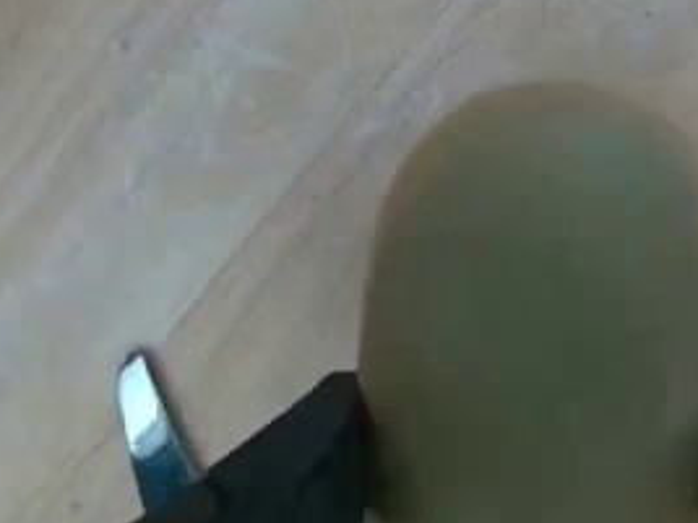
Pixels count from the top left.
Verify: the spot at 186,107 has smaller depth from the camera than the spot at 670,214. no
Pick the nearer of the spot at 514,128 and the spot at 313,349. the spot at 514,128
Range to the spot at 451,407? about 3.7 inches
how far away is the spot at 514,175 from the camera in this shot about 3.6 inches
Please tell me the depth of the spot at 212,490 as seen from the camera. about 3.0 inches
Taking depth into account, what's the distance between the spot at 212,490 and the spot at 670,214? about 2.2 inches
Between the spot at 186,107 and the spot at 514,128, how far is it? about 2.5 inches
